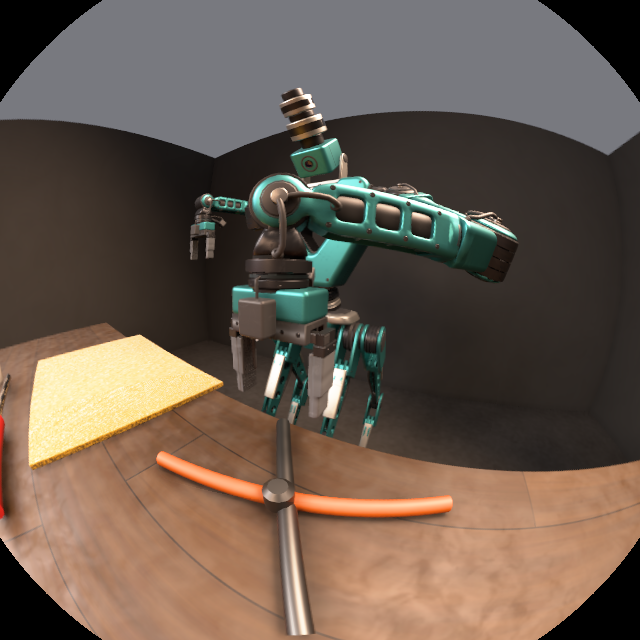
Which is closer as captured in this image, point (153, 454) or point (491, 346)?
point (153, 454)

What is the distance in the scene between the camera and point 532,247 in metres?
1.153

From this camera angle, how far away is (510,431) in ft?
3.592

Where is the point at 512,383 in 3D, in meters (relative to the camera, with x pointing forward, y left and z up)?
(1.375, -1.544, -0.509)

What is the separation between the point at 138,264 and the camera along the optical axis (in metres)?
1.787

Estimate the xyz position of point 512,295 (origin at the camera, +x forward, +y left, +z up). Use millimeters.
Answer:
(1300, -1415, 180)

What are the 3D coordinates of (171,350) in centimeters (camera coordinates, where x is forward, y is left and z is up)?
(229.4, 170.8, -35.1)

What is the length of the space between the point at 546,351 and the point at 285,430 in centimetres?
204.7

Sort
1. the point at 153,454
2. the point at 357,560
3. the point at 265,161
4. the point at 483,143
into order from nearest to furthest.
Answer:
the point at 357,560 → the point at 153,454 → the point at 483,143 → the point at 265,161

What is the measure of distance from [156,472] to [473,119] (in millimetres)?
2487

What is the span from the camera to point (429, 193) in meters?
1.438

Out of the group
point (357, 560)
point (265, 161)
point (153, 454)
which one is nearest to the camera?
point (357, 560)

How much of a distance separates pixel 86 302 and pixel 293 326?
234.5 centimetres

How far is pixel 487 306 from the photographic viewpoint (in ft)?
4.616

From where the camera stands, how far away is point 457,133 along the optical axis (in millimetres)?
1198

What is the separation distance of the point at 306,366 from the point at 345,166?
6.102 ft

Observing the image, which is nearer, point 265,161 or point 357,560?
point 357,560

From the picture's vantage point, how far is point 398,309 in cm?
172.1

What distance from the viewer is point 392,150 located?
147.1cm

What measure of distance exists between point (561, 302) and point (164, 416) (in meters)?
2.266

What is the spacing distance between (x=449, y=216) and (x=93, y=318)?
8.245ft

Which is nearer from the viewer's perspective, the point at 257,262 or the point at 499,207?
the point at 257,262

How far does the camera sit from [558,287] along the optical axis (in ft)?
3.581
